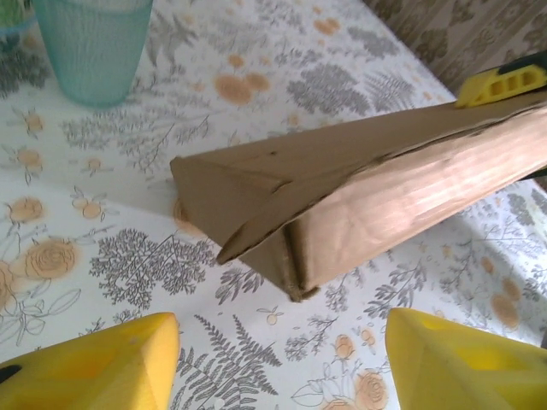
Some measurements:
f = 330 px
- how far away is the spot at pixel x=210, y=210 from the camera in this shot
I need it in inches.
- 8.2 inches
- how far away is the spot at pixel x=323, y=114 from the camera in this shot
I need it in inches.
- 16.9 inches
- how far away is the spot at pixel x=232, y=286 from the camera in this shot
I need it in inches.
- 10.1 inches
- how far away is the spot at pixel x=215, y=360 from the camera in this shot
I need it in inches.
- 8.8 inches
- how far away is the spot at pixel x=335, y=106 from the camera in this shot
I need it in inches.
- 17.8 inches
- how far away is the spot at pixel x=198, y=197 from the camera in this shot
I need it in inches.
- 8.7 inches
